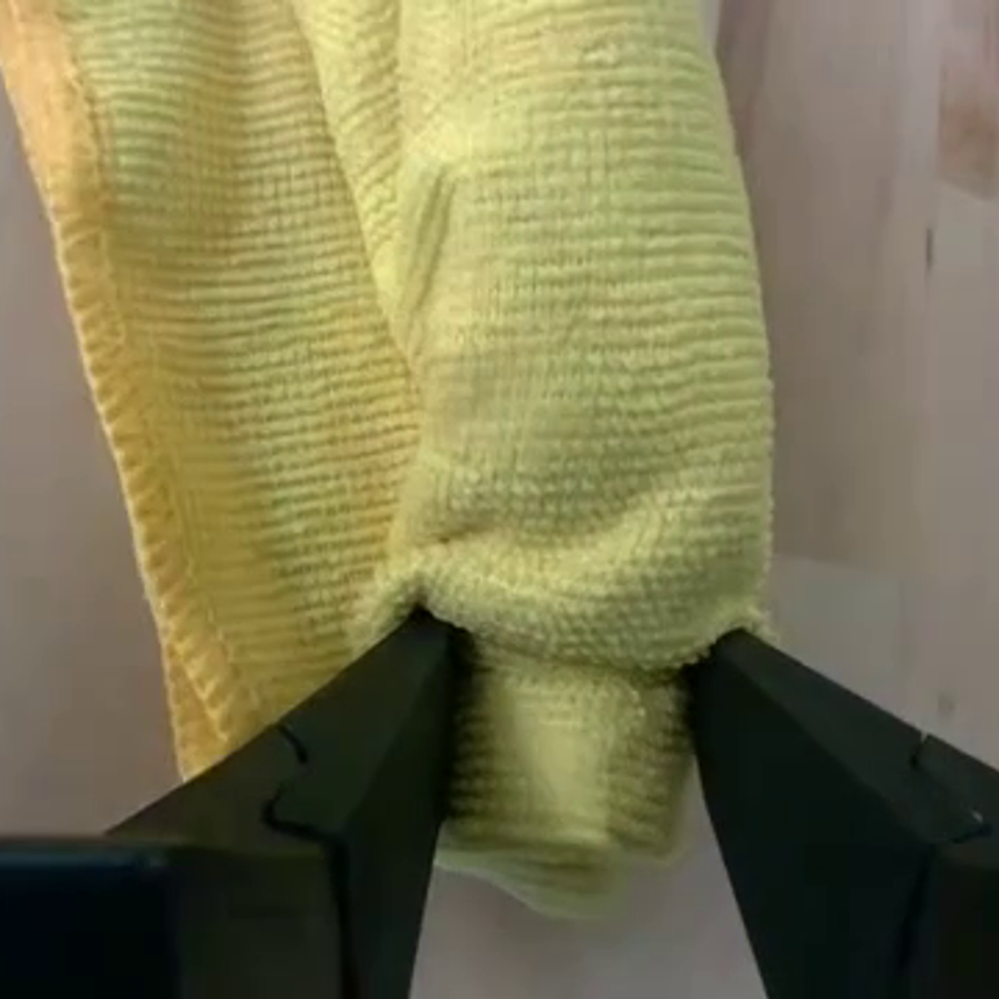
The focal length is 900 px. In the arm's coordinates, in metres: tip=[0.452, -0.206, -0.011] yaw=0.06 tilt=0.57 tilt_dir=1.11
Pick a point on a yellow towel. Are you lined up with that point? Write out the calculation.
Yellow towel: pixel (550, 417)
Spot straight below the gripper: (584, 664)
Error right in the picture: about -0.010 m
Error up in the picture: about 0.026 m
Picture right, in the arm's axes = (cos(yaw), sin(yaw)) = (cos(0.06), sin(0.06)) = (0.998, 0.060)
Picture up, in the arm's axes = (-sin(yaw), cos(yaw)) = (-0.060, 0.998)
Move = error right * picture right + error up * picture up = -0.010 * (0.998, 0.060) + 0.026 * (-0.060, 0.998) = (-0.012, 0.025) m
Goal = tip + move = (0.452, -0.206) + (-0.012, 0.025) = (0.440, -0.181) m
Distance to move = sqrt((-0.012)^2 + 0.025^2) = 0.028 m
Lined up (within 0.02 m)? 0.028 >= 0.02, so no
